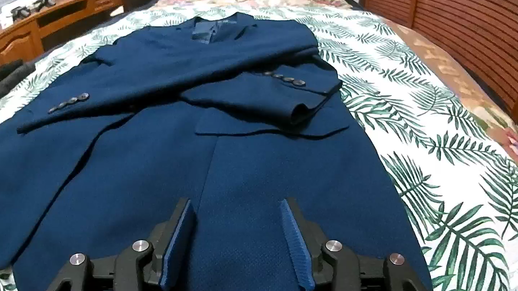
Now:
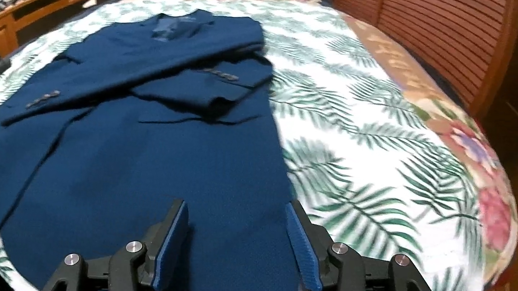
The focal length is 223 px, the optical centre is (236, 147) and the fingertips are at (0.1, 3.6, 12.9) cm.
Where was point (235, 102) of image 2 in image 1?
[314, 111]
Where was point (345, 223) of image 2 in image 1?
[449, 251]
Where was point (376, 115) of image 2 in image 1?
[444, 126]
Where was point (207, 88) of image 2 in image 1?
[276, 93]
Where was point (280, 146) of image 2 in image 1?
[382, 165]
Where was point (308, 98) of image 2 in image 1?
[379, 108]
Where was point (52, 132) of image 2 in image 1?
[81, 142]
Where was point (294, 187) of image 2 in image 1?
[408, 216]
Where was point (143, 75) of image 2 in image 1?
[191, 77]
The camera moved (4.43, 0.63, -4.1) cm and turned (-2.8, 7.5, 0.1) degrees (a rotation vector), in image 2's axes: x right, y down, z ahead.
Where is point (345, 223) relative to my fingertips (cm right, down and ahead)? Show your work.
Match in image 1: (449, 251)
Lens distortion: too large to triangulate
Depth by eye: about 13.7 cm
Right of the camera: about 7.7 cm
Down from the camera: about 5.4 cm
From the fingertips = (right, down, depth) - fingertips = (7.7, 5.4, 13.7) - (0.1, 3.6, 12.9) = (7.6, 1.8, 0.8) cm
Would closing now pinch that exact spot? no
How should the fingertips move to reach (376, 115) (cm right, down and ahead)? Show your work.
Match in image 1: (444, 126)
Lens distortion: too large to triangulate
Depth by eye: about 25.3 cm
Right of the camera: about 18.7 cm
Down from the camera: about -4.3 cm
From the fingertips = (right, down, depth) - fingertips = (18.7, -4.3, 25.3) - (0.1, 3.6, 12.9) = (18.6, -7.9, 12.4) cm
Would closing now pinch that exact spot? no
